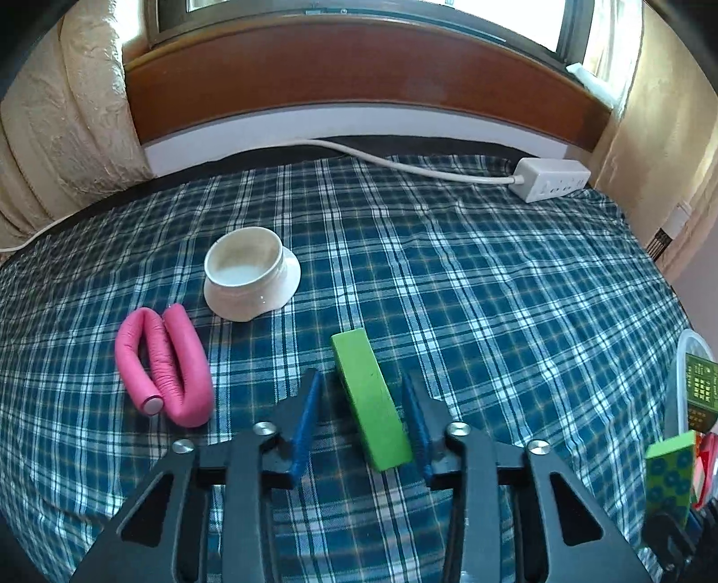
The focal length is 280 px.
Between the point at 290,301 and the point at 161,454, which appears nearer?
the point at 161,454

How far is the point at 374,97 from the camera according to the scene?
0.829 feet

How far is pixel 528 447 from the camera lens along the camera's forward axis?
64 millimetres

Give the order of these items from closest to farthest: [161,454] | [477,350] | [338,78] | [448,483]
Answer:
[448,483], [161,454], [477,350], [338,78]

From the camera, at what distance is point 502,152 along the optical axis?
309mm

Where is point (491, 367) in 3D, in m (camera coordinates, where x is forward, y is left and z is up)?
(0.141, -0.074, -0.036)

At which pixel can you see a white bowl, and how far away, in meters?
(247, 273), 0.154 meters

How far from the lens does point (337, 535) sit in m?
0.090

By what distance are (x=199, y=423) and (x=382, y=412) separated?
3.42 inches

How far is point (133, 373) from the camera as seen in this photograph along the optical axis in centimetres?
9.8

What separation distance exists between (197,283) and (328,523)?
0.529 feet

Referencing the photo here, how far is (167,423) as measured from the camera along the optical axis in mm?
109

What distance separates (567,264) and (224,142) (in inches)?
15.13

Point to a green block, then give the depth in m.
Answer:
(368, 399), 0.101 m

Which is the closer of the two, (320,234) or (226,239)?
(226,239)

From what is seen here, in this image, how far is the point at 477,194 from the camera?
9.61 inches

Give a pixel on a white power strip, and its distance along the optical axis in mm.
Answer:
(552, 179), 234 mm

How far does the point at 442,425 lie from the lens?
8.0 cm

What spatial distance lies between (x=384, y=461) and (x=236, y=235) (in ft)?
0.500

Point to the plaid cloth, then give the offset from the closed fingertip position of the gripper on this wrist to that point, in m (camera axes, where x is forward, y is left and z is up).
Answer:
[493, 314], offset (0.032, -0.086, 0.028)

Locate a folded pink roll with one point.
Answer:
(166, 363)

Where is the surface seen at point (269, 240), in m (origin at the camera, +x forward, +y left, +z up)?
(0.158, 0.055, 0.038)
